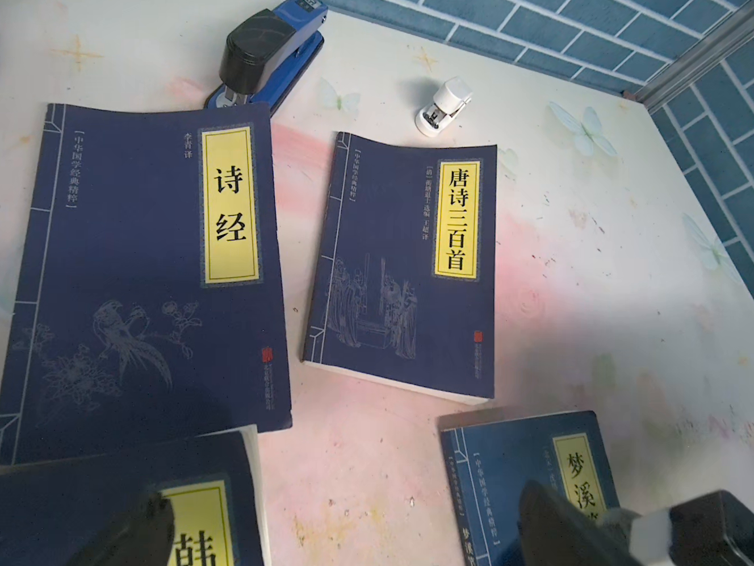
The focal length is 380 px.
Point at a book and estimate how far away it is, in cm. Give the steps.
Position in the image: (400, 317)
Edge pixels: (397, 385), (417, 148)
Size in pixels = √((417 - 397)² + (385 - 148)²) = 238 px
Actual size ≈ 17.7 cm
Depth = focal length × actual size / size in pixels = 380 × 17.7 / 238 = 28.3 cm
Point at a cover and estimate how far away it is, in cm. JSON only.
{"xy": [548, 449], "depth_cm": 26.3}
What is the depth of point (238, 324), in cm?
20.6
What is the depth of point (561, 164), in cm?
43.3
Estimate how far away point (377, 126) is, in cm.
33.6
